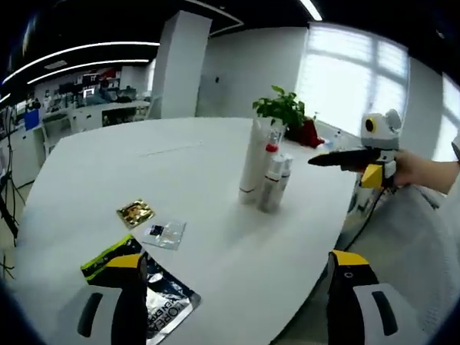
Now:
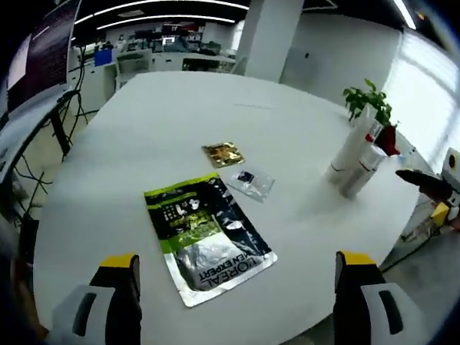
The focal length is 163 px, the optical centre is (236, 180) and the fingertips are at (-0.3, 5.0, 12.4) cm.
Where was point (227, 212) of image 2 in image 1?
[147, 268]
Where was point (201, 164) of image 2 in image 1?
[118, 228]
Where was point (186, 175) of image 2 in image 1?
[108, 242]
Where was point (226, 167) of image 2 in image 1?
[138, 226]
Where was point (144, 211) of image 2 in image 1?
[85, 283]
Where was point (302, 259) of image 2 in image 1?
[230, 291]
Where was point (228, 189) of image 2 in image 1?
[143, 246]
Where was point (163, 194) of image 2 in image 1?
[94, 264]
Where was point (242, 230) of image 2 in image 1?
[163, 281]
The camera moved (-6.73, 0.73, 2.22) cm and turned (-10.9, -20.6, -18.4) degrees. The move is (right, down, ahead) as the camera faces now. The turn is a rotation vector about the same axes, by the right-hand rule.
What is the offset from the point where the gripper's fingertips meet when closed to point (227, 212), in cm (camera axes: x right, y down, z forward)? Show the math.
Same point in image 1: (147, 268)
Lens distortion: too large to triangulate
Depth by eye: about 21.4 cm
Right of the camera = (x - centre x) * depth / focal length = (227 - 236) * 21.4 / 163 = -1.2 cm
Down from the camera = (y - centre y) * depth / focal length = (212 - 180) * 21.4 / 163 = 4.2 cm
Offset = (right, down, depth) - fingertips = (-1.2, 4.2, 21.4) - (-0.3, 5.0, 12.4) = (-0.9, -0.8, 9.0) cm
Between the fingers? no
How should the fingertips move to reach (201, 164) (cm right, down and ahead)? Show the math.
Same point in image 1: (118, 228)
Lens distortion: too large to triangulate
Depth by eye: about 27.0 cm
Right of the camera: about -6.0 cm
Down from the camera: about -2.7 cm
Offset = (right, down, depth) - fingertips = (-6.0, -2.7, 27.0) - (-0.3, 5.0, 12.4) = (-5.7, -7.7, 14.6) cm
Between the fingers? no
